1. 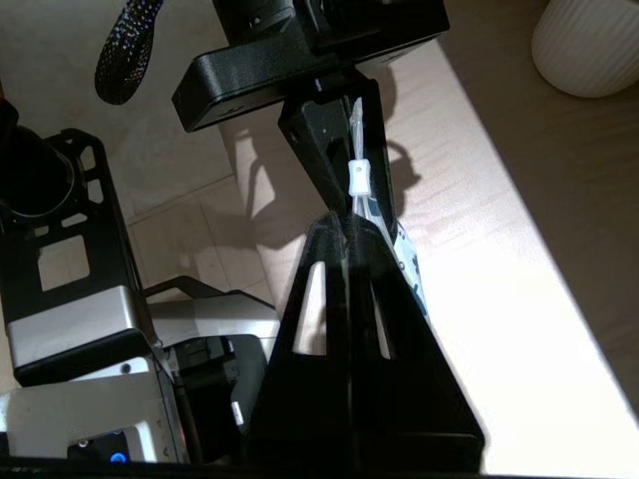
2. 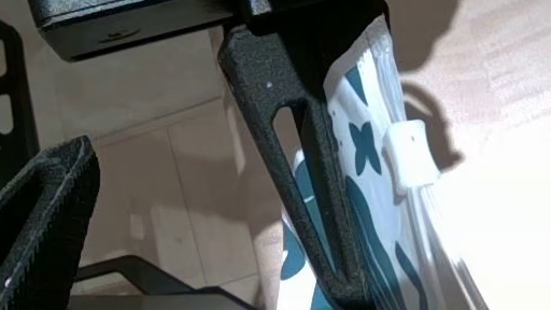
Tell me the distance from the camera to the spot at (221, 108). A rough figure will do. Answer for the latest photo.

1256 mm.

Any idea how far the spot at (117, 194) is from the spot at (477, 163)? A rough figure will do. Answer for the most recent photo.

980 mm.

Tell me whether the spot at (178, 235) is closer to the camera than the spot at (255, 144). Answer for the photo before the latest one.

No.

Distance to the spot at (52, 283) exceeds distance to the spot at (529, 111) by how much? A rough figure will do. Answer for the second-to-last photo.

156 mm.

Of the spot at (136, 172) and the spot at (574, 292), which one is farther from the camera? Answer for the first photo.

The spot at (136, 172).

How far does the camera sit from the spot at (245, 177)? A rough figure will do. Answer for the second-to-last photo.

371 mm.

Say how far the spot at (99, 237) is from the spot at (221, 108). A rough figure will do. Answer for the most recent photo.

312 mm.

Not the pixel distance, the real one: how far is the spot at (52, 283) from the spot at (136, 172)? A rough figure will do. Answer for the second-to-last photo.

849 mm.

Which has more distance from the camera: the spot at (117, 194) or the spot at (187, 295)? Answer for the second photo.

The spot at (117, 194).

